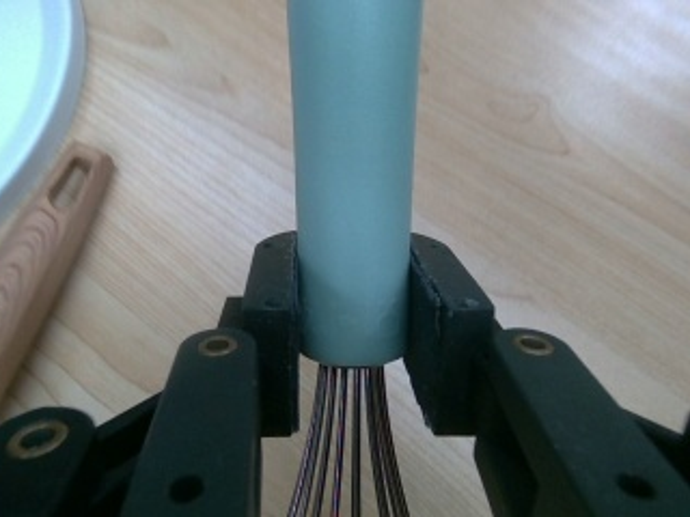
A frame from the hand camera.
[request] Distance of the point at (339, 222) from the lens?
[reply] Approximately 3.3 inches.
[request] Could you tell me how far apart the point at (33, 33) and the point at (378, 188) really are?
[reply] Approximately 7.2 inches.
[request] Kindly provide the distance between the whisk seen at (356, 184) and the point at (488, 453).
[reply] Approximately 1.9 inches.
[request] I need to know: is the whisk seen at (356, 184) nearer the camera than the point at (26, 194) is?
[reply] Yes.
[request] What is the distance between the camera and the point at (412, 328)?
[reply] Approximately 3.6 inches.
[request] Range to the point at (33, 33)?
[reply] Approximately 7.1 inches.
[request] Measure the point at (339, 222) to the point at (374, 246), straight line.
[reply] Approximately 0.3 inches.
[request] what depth is the point at (378, 188) at
[reply] Approximately 3.3 inches.
